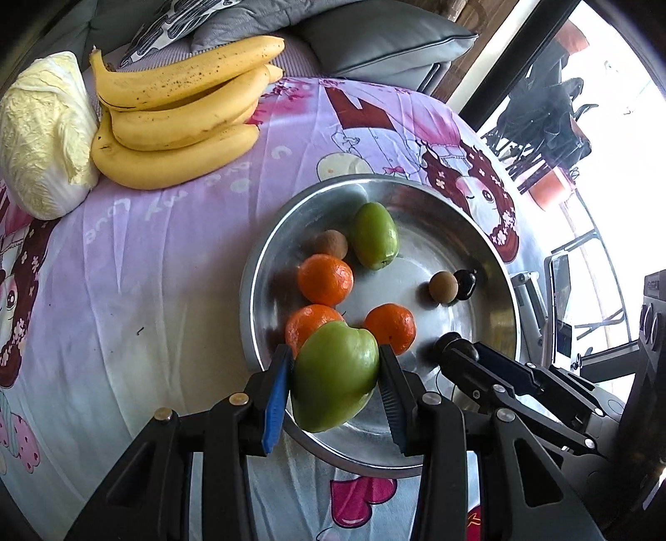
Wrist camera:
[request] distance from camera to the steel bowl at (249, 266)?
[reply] 14.8 cm
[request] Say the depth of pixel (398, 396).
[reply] 7.9 cm
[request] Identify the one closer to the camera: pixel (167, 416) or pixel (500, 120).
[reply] Pixel (167, 416)
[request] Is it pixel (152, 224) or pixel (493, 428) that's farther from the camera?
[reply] Pixel (152, 224)
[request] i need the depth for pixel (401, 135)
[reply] 28.0 cm
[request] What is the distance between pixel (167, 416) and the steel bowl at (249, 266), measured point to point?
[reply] 10.1 cm
